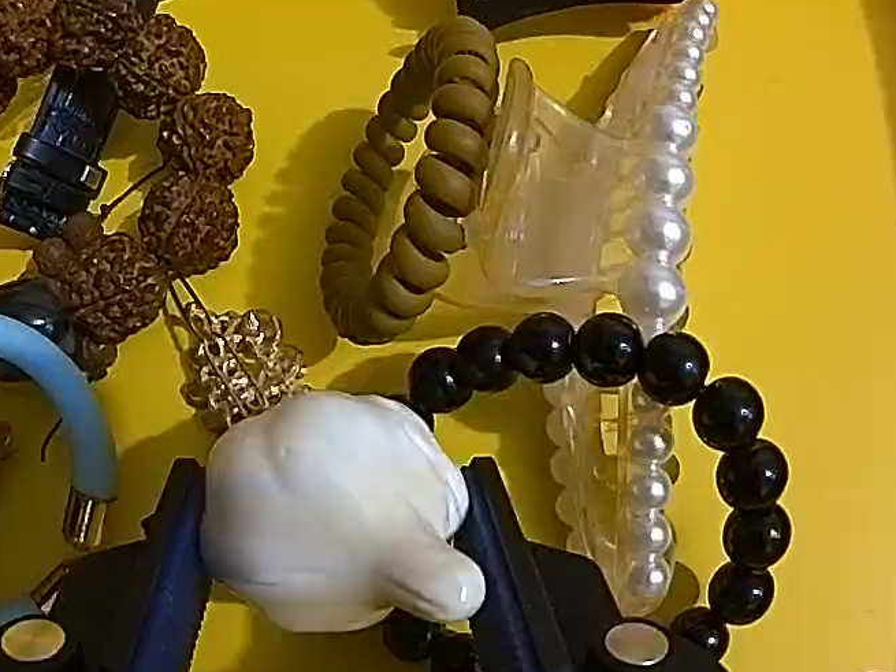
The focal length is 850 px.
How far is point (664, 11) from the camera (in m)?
0.164
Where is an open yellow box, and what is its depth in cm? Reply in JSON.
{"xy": [895, 214], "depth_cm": 13.3}
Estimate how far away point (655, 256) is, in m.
0.114
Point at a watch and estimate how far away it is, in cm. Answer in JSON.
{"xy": [62, 133], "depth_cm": 17.5}
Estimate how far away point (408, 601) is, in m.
0.092
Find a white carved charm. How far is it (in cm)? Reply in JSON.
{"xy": [333, 522], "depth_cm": 9.7}
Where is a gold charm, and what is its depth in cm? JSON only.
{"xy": [244, 366], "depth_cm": 15.3}
